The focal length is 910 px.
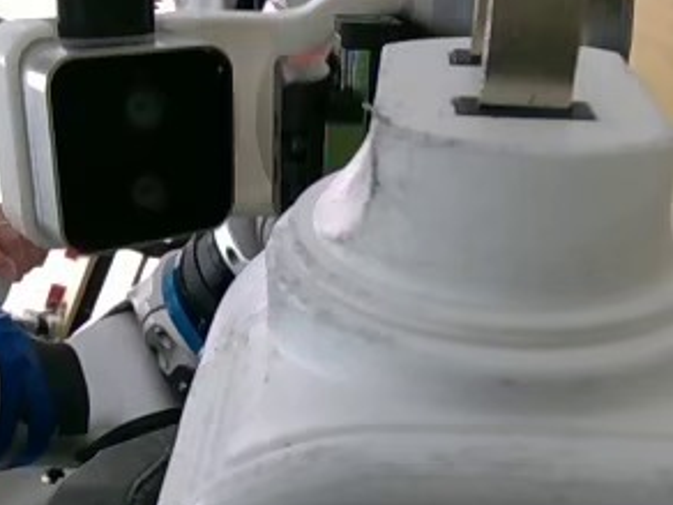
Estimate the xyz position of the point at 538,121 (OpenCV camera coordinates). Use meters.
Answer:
(0.014, -0.009, 0.065)

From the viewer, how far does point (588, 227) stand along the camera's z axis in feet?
0.20

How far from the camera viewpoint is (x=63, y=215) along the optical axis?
0.19m

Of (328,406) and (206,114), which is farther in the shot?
(206,114)

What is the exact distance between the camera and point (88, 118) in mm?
190

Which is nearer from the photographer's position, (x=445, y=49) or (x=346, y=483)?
(x=346, y=483)

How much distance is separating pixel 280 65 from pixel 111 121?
0.132 feet

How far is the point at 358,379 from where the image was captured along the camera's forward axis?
6.5cm

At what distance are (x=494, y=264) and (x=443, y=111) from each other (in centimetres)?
1.2

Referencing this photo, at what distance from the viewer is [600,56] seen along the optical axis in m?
0.08

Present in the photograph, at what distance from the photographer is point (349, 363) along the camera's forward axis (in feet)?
0.22

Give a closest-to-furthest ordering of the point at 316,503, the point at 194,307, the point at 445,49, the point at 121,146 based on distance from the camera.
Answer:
the point at 316,503, the point at 445,49, the point at 121,146, the point at 194,307

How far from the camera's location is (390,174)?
0.07m

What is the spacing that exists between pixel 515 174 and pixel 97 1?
0.15 metres

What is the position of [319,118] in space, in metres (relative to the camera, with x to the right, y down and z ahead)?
(-0.004, -0.029, 0.206)

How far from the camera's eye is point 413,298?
0.06m

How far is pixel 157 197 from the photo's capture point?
7.95 inches

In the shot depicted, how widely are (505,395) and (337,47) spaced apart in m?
0.16

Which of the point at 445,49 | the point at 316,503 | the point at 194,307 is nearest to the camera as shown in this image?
the point at 316,503

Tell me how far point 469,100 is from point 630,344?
22 mm

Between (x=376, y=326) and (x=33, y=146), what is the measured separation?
145mm

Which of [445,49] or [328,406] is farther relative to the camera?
[445,49]

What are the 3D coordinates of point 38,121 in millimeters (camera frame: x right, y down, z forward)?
(-60, -26, 187)
